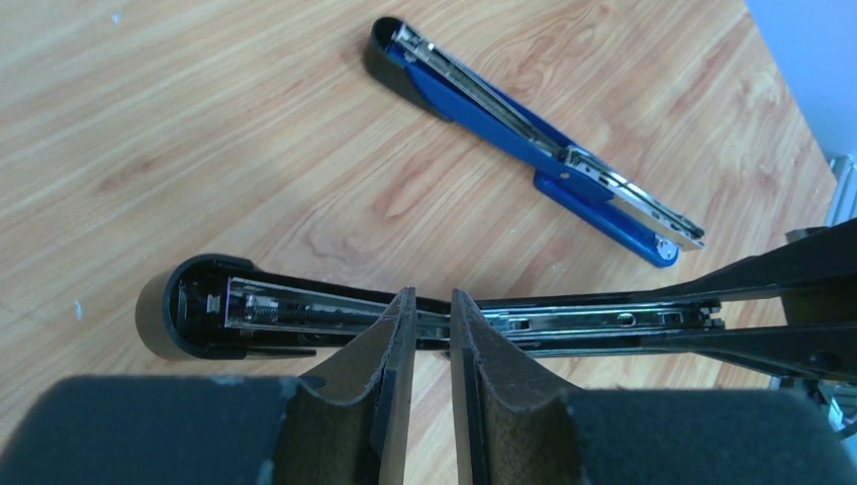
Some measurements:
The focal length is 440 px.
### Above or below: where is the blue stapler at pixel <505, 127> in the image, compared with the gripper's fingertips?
The blue stapler at pixel <505, 127> appears above the gripper's fingertips in the image.

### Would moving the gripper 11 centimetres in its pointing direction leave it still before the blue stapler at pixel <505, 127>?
Yes.

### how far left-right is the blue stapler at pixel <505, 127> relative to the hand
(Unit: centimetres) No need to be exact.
Should be 4 centimetres right.

